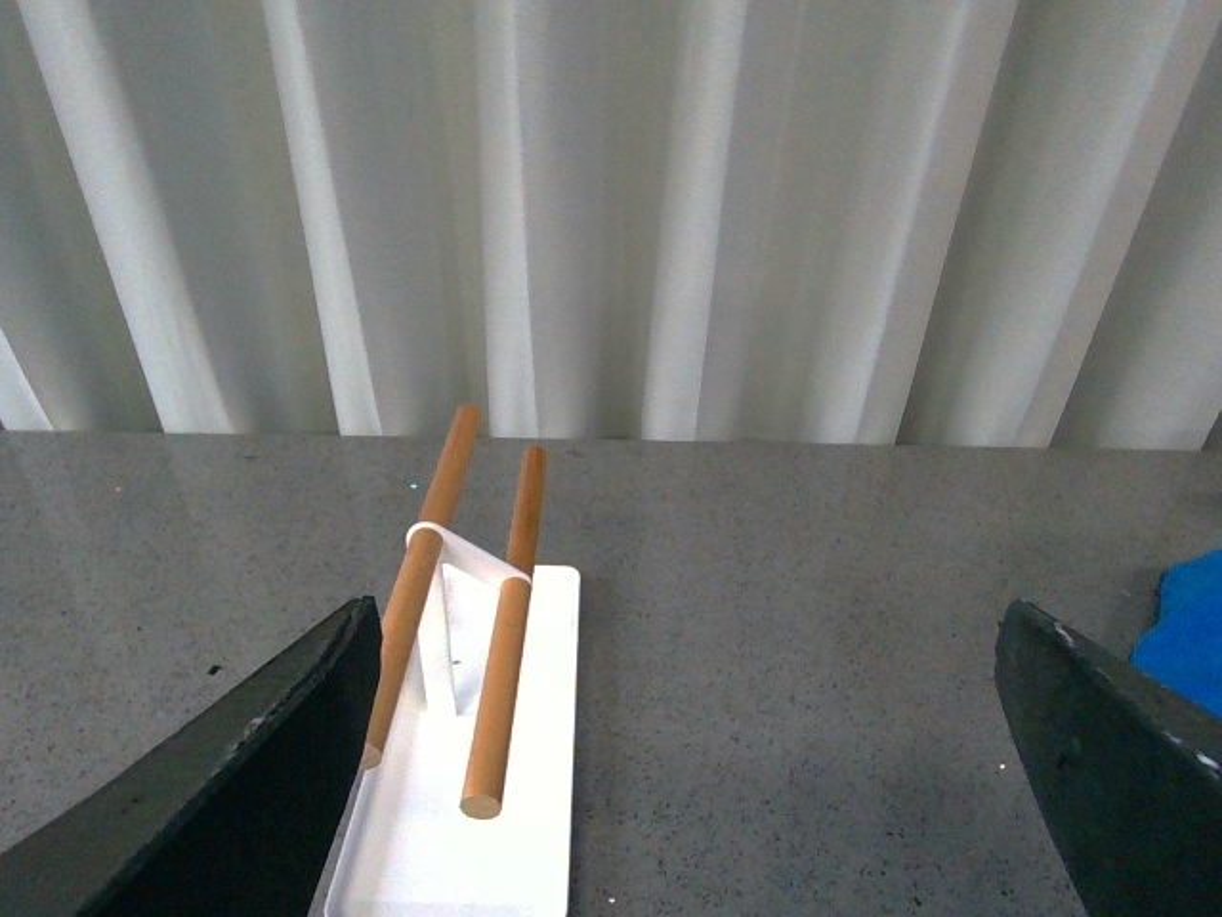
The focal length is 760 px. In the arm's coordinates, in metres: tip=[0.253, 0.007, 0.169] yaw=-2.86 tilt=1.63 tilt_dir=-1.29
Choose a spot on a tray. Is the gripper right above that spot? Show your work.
Tray: pixel (543, 765)
Going straight down, the gripper lands: below the picture
Error right in the picture: about -0.036 m
Error up in the picture: about 0.205 m
Picture right, in the arm's axes = (cos(yaw), sin(yaw)) = (cos(-2.86), sin(-2.86)) = (-0.961, -0.278)
Picture up, in the arm's axes = (-sin(yaw), cos(yaw)) = (0.278, -0.961)
Move = error right * picture right + error up * picture up = -0.036 * (-0.961, -0.278) + 0.205 * (0.278, -0.961) = (0.092, -0.187) m
Target = tip + move = (0.253, 0.007) + (0.092, -0.187) = (0.345, -0.180) m
Distance to move = sqrt(0.092^2 + (-0.187)^2) = 0.208 m
Lined up (within 0.02 m)? 0.208 >= 0.02, so no
